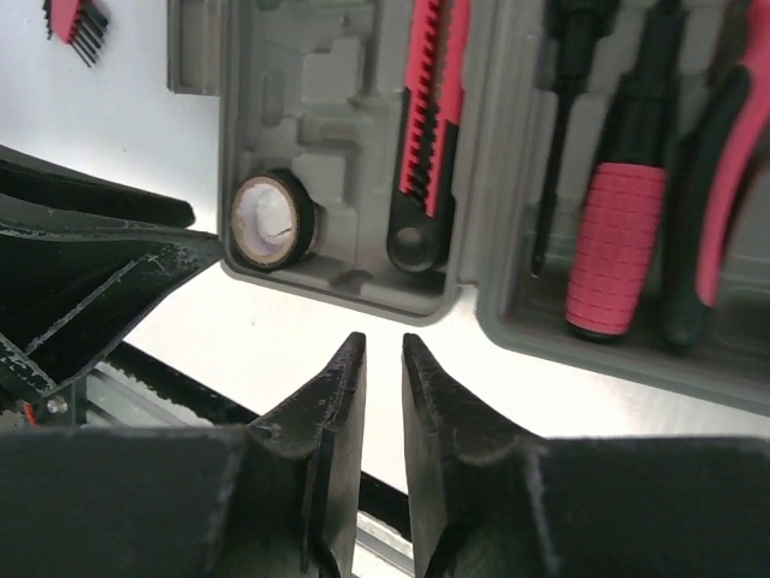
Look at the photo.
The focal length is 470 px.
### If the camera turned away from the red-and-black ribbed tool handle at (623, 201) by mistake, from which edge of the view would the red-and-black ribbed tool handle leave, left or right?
right

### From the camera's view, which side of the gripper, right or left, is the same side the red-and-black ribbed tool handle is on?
right

